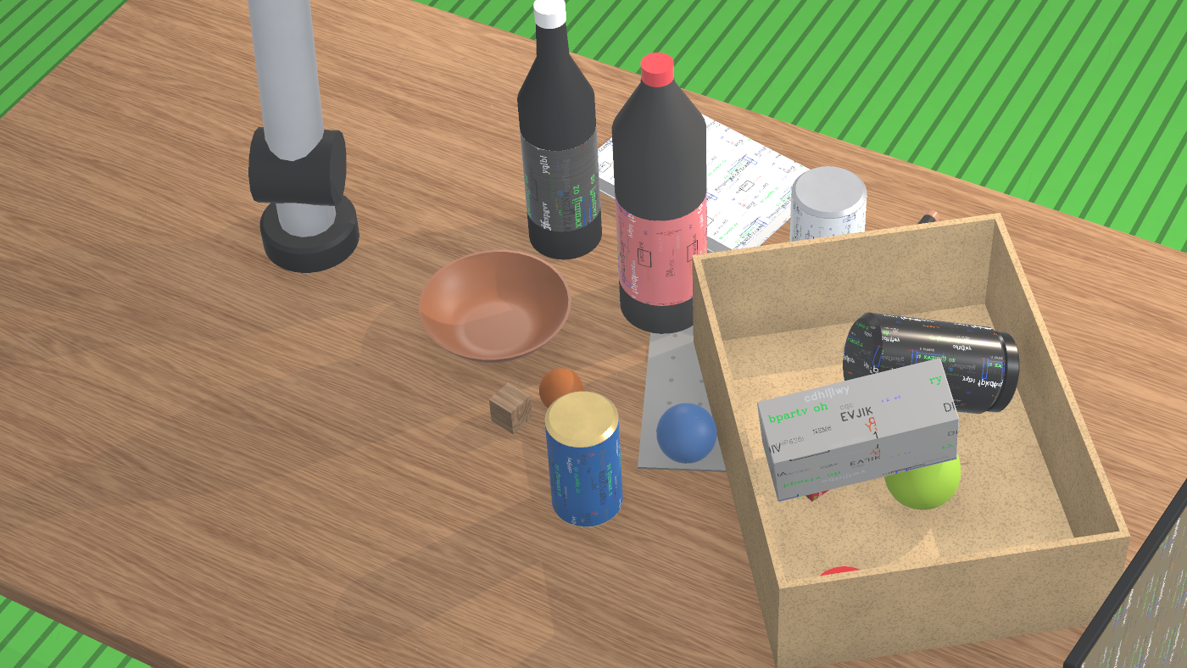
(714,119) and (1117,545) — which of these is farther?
(714,119)

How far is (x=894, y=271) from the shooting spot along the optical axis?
7.213 feet

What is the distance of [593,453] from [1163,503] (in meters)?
0.529

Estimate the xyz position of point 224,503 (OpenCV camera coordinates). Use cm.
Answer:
(-34.6, 15.9, 212.4)

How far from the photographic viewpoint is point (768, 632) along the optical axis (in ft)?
6.505

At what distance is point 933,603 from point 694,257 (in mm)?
422

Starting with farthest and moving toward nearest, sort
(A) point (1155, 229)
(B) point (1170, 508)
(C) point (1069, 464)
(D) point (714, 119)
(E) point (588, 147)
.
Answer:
(A) point (1155, 229)
(D) point (714, 119)
(E) point (588, 147)
(C) point (1069, 464)
(B) point (1170, 508)

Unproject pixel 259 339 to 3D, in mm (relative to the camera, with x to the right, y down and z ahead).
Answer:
(-334, 6, 2268)

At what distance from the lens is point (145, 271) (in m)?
2.341

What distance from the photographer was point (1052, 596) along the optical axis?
1945 mm

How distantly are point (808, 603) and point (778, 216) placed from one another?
22.03 inches

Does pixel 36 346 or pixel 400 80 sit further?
pixel 400 80

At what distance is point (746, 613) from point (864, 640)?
116 millimetres

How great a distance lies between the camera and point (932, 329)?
205.6cm

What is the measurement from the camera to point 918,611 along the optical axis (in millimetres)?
1931

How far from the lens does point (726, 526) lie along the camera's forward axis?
2079mm

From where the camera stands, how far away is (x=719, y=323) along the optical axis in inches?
87.15

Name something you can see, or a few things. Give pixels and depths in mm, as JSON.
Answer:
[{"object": "ball", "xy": [686, 433], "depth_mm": 2090}, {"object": "block", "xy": [510, 408], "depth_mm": 2149}]
